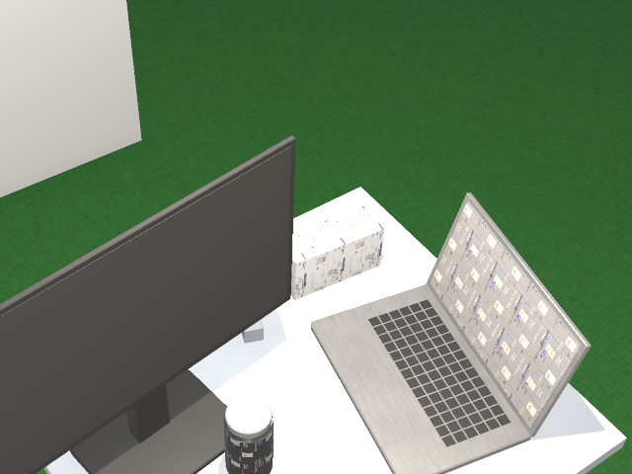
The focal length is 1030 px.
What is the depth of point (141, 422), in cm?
148.0
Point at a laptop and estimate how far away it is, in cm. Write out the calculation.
Location: (456, 355)
Edges: (363, 422), (541, 282)
Apparent size = sqrt((541 - 363)^2 + (422 - 282)^2) = 226 px
Real size ≈ 33.7 cm
Depth = focal length * real size / apparent size = 1030 * 33.7 / 226 = 153.6 cm
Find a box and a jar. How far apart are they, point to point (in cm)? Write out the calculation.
Box: at (335, 251), depth ≈ 169.1 cm
Jar: at (249, 435), depth ≈ 139.2 cm
Gap across the image ≈ 27.4 cm
Depth gap = 169.1 - 139.2 = 29.9 cm
Distance = sqrt(gap across the image^2 + depth gap^2) = sqrt(27.4^2 + 29.9^2) = 40.6 cm
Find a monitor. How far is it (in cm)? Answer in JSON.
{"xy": [146, 330], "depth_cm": 134.0}
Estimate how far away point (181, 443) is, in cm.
151.3
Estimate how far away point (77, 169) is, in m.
3.02
